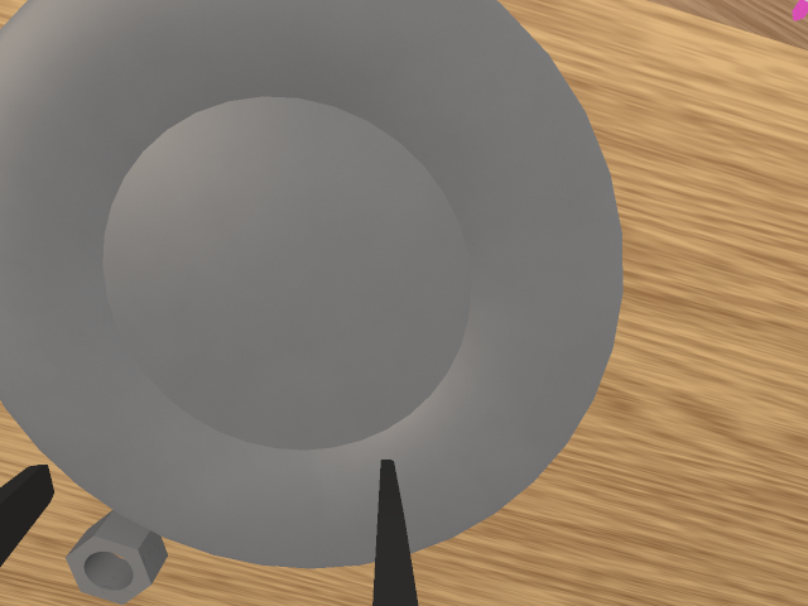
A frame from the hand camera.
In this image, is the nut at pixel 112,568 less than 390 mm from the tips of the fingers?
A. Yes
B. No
A
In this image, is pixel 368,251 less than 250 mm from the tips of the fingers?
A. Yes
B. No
A
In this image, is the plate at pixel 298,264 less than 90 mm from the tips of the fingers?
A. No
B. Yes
A
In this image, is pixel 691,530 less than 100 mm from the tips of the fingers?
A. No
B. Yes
A
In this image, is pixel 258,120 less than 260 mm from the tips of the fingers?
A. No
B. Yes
B
